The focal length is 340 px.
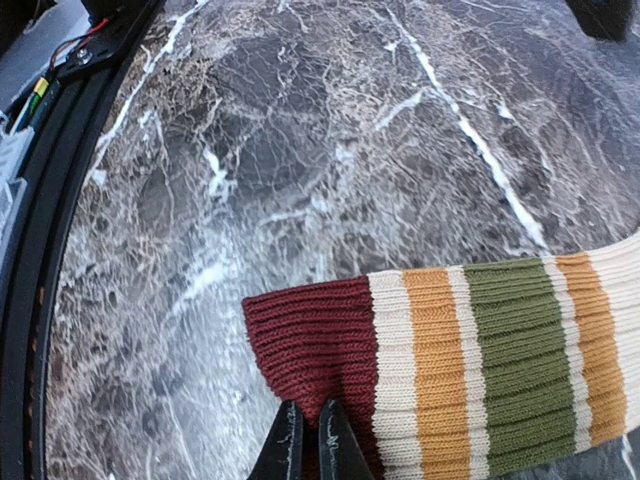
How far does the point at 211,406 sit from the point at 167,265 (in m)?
0.057

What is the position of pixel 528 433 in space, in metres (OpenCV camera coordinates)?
(0.067, 0.059, 0.079)

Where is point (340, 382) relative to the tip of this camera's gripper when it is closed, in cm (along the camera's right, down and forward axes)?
(0.8, -1.1, 0.1)

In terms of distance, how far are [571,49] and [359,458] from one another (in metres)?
0.249

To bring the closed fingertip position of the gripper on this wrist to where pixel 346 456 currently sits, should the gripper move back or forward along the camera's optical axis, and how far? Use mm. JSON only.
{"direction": "back", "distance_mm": 29}

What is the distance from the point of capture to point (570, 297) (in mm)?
93

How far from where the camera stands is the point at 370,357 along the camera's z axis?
0.317 feet

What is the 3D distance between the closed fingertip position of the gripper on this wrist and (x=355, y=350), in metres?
0.024

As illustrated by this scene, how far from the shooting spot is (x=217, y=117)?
15.8 centimetres

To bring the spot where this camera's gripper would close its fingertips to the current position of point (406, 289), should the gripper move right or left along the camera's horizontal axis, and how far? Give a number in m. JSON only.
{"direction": "right", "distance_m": 0.030}

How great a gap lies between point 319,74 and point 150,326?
141mm

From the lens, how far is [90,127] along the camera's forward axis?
17.8 centimetres

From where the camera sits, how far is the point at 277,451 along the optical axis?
6.6 cm

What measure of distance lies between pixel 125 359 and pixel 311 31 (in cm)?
19.7

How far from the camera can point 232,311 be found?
11.7 centimetres

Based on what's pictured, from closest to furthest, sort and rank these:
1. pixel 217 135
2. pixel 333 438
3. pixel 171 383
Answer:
1. pixel 333 438
2. pixel 171 383
3. pixel 217 135

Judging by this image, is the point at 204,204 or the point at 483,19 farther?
the point at 483,19

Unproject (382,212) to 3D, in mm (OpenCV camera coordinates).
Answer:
(27, -10, 124)

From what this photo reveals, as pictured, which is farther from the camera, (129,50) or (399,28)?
(129,50)

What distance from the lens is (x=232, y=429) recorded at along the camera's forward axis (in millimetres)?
100

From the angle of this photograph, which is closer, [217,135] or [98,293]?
[98,293]

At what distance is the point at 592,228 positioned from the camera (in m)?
0.108

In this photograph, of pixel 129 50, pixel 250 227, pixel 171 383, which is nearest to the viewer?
pixel 171 383

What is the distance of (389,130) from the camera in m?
0.139

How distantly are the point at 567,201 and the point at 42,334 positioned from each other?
0.240 meters

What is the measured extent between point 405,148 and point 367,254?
5.0cm

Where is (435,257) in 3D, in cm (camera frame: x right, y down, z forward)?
(4.4, 0.6, 11.4)
